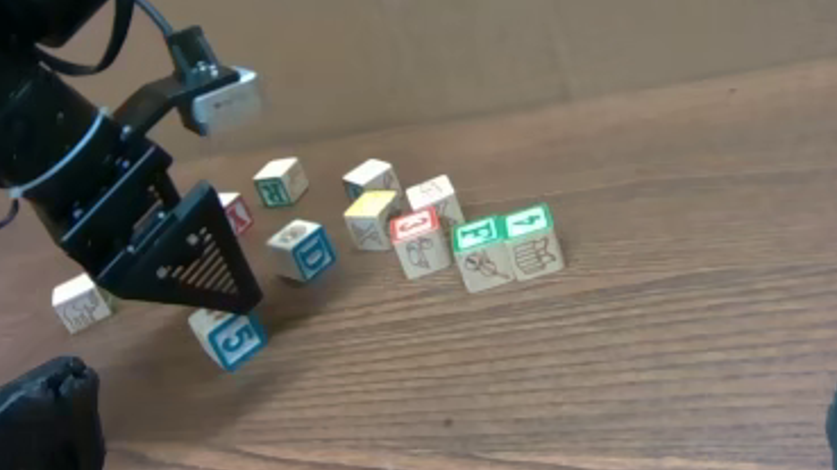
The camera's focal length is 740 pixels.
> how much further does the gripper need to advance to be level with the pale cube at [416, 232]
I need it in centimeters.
To be level with the pale cube at [416, 232], the gripper must still advance 32.5cm.
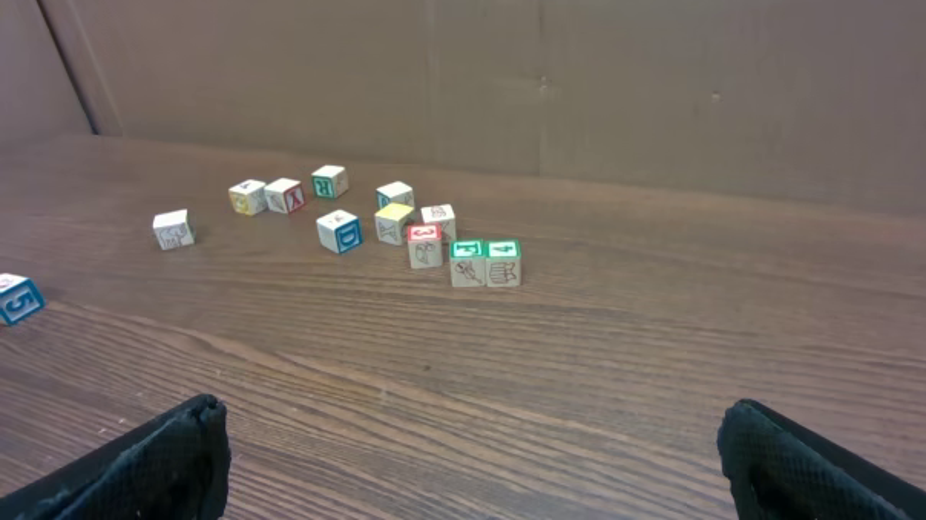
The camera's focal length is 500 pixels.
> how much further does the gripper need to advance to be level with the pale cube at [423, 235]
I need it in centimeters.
To be level with the pale cube at [423, 235], the gripper must still advance 34.6cm.
